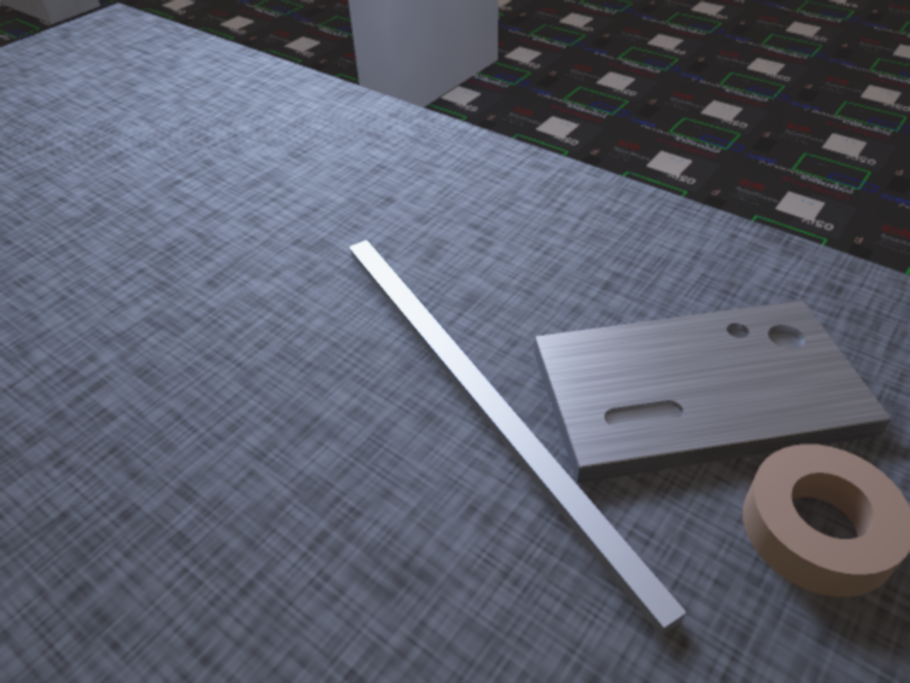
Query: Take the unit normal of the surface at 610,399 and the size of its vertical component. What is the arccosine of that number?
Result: 0 degrees
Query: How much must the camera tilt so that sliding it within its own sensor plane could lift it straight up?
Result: 45 degrees
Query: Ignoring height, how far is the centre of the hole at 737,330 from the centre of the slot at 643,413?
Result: 3.2 inches
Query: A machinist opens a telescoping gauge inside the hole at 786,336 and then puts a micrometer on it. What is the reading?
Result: 0.7 inches
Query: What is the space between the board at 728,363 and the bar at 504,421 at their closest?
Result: 0.2 inches
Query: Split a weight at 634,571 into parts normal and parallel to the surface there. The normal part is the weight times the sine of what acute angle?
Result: 90 degrees
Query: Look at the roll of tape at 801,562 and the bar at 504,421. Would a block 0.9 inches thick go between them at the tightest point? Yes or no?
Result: Yes
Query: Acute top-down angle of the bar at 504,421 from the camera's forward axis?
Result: 29 degrees
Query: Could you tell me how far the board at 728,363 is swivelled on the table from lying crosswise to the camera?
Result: 9 degrees
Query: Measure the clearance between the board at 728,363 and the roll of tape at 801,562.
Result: 0.4 inches
